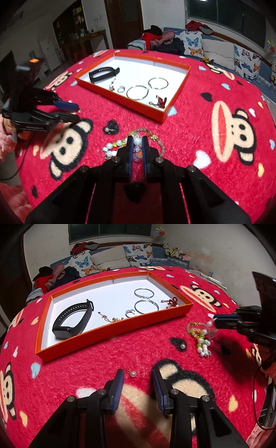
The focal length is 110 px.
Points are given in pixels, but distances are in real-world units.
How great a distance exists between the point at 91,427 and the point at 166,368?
11.9cm

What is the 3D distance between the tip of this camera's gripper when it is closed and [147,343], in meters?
0.05

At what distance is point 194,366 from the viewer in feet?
0.47

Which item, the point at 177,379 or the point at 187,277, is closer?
the point at 177,379

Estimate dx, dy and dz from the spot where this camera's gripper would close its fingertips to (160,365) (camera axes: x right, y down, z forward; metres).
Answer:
(0.031, -0.005, 0.012)

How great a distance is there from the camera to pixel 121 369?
118 mm

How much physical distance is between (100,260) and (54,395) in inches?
69.73

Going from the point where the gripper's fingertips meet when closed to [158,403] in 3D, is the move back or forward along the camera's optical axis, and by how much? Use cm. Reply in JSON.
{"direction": "back", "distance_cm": 4.9}

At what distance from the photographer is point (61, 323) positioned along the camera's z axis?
0.554 ft

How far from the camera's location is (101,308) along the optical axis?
199 mm

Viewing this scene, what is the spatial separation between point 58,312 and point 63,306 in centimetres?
2.2

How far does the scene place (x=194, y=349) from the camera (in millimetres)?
163

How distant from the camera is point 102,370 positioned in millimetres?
133

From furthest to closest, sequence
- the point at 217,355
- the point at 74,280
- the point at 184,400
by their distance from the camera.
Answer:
the point at 74,280
the point at 217,355
the point at 184,400

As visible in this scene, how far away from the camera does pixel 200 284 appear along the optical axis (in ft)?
1.16

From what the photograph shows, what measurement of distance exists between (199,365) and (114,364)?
130 millimetres

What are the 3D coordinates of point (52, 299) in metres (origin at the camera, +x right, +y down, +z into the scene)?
(-0.231, -0.120, 0.196)

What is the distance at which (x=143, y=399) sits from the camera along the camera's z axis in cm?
11.6

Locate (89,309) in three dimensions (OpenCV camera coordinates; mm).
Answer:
(-90, -62, 173)

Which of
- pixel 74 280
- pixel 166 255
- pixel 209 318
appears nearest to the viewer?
pixel 209 318

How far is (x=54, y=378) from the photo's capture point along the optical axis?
11.5 cm

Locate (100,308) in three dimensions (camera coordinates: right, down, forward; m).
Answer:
(-0.077, -0.074, 0.200)

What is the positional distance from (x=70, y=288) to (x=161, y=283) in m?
0.25

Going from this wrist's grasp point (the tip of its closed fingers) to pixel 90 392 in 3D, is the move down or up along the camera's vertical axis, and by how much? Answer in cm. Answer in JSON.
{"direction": "down", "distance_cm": 2.6}

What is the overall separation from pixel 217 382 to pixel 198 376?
4.2 centimetres

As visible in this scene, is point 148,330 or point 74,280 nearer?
point 148,330

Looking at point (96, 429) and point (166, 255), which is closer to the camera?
point (96, 429)
